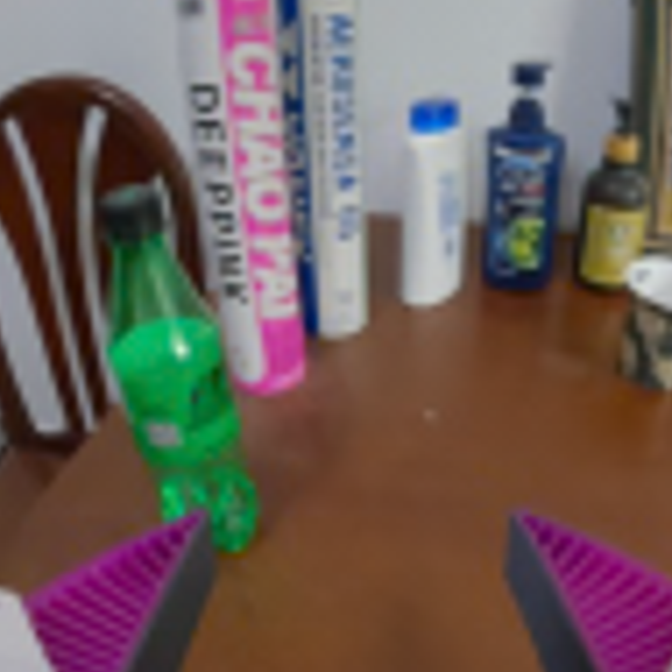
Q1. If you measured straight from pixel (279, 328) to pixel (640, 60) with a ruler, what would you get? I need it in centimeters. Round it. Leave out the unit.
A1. 48

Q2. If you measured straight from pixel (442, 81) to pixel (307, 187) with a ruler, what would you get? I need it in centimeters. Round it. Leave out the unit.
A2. 31

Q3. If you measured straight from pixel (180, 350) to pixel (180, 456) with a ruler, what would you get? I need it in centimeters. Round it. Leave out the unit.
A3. 7

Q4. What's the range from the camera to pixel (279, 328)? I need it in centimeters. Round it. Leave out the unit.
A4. 51

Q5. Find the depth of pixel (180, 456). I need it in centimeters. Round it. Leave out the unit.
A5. 34

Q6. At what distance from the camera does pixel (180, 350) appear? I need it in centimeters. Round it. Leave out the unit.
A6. 30

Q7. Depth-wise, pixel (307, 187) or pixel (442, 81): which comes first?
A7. pixel (307, 187)

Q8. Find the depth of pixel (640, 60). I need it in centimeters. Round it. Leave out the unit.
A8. 57

